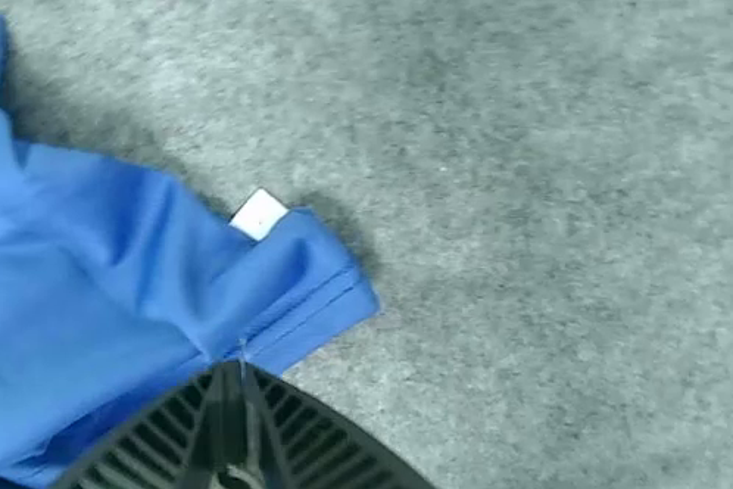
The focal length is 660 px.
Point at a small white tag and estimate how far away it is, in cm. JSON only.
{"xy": [256, 214], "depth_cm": 23.1}
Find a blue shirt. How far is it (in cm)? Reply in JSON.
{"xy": [5, 329], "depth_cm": 20.7}
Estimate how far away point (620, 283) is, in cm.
23.2
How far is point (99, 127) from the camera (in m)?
0.232
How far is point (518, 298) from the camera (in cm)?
23.5
